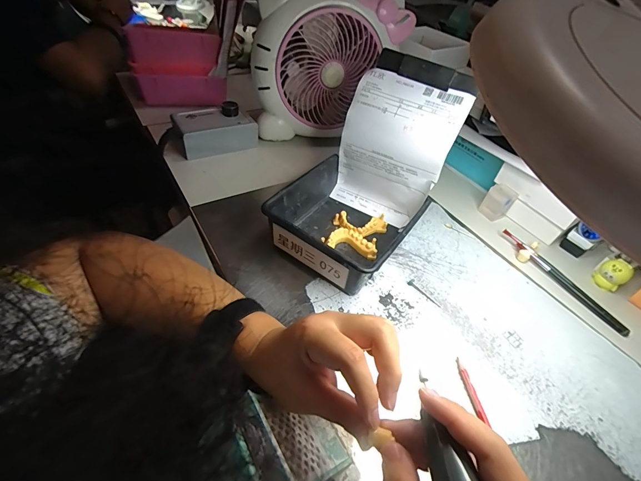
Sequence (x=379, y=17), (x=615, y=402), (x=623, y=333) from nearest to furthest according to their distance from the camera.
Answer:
(x=615, y=402), (x=623, y=333), (x=379, y=17)

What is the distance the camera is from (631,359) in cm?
38.9

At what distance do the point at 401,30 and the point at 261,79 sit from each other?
254mm

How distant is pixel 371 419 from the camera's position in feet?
0.705

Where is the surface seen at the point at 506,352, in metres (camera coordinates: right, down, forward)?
(0.212, 0.128, 0.376)

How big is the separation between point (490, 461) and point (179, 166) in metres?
0.538

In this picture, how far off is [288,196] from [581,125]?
331mm

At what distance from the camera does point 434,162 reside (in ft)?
1.393

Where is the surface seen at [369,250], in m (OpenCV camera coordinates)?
(0.066, 0.014, 0.443)

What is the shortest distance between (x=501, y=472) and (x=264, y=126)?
1.896ft

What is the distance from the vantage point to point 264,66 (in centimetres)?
54.3

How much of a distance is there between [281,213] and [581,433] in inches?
15.54

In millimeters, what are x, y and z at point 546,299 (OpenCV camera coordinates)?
(304, 79, 444)

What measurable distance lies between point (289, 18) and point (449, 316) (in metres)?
0.496

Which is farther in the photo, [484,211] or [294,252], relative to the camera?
[484,211]

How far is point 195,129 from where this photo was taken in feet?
1.810

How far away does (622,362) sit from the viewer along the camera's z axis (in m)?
0.382

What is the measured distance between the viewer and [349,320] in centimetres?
24.7

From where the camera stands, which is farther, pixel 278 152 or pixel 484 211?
pixel 278 152

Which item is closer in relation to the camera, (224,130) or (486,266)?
(486,266)

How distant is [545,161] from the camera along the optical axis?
0.507ft

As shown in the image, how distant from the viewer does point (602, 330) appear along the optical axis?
1.387ft

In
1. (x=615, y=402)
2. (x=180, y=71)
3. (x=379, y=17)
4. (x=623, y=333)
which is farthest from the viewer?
(x=180, y=71)
